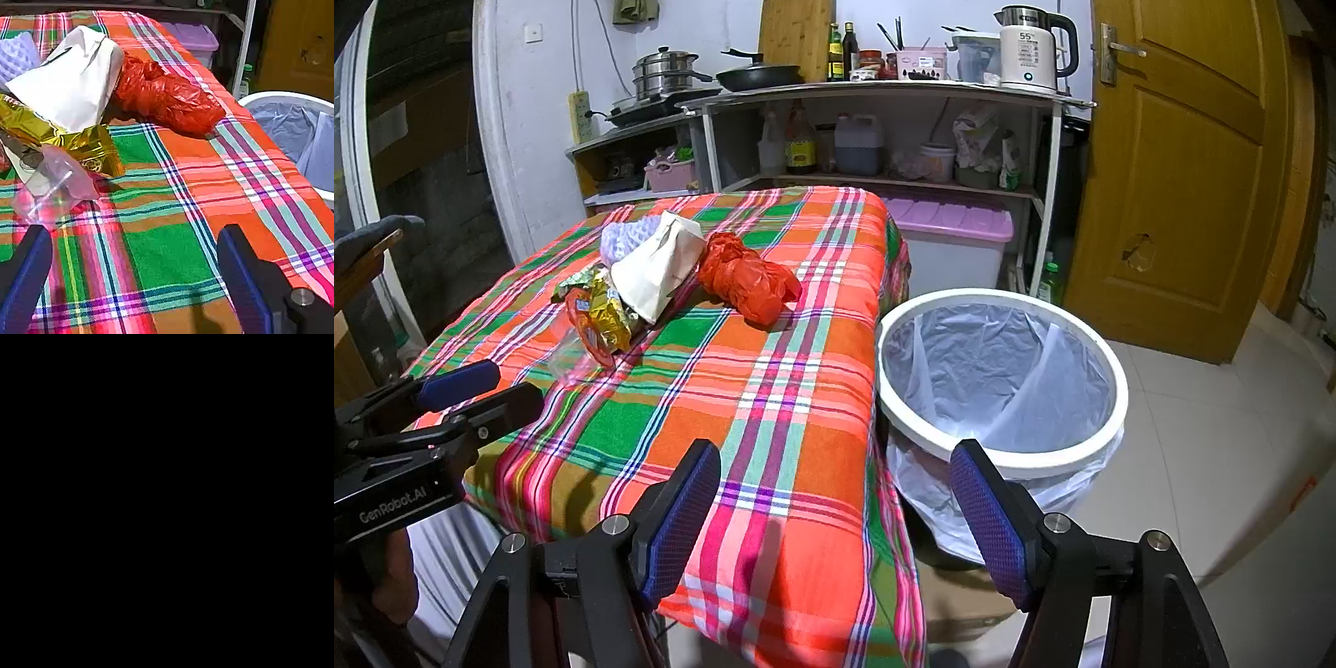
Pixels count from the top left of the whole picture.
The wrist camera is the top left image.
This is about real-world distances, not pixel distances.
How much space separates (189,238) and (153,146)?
0.10 m

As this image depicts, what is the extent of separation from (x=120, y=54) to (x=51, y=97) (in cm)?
6.8

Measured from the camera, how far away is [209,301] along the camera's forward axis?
16.9 cm

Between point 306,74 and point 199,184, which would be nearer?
point 199,184

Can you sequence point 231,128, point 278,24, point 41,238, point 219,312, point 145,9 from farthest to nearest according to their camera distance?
1. point 145,9
2. point 278,24
3. point 231,128
4. point 219,312
5. point 41,238

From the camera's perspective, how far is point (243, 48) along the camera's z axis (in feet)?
3.51

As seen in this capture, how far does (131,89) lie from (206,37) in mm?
958

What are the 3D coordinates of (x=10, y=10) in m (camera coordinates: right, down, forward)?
(-0.645, -0.648, 1.184)

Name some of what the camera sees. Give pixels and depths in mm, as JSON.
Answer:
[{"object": "white paper bag", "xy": [75, 83], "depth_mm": 243}, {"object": "gold foil wrapper", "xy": [64, 138], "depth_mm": 204}, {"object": "crumpled red plastic bag", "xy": [169, 97], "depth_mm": 280}]

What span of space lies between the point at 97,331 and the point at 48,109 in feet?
0.53

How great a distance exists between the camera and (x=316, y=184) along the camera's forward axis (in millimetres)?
520

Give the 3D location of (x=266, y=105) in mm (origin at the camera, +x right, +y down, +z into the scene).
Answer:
(153, -92, 492)

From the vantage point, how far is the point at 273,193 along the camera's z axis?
0.25 metres

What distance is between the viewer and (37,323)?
0.478ft

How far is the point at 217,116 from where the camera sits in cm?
27.6

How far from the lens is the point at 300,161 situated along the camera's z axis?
0.54 metres

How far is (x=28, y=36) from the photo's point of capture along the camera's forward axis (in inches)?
11.13

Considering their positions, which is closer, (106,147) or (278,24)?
(106,147)
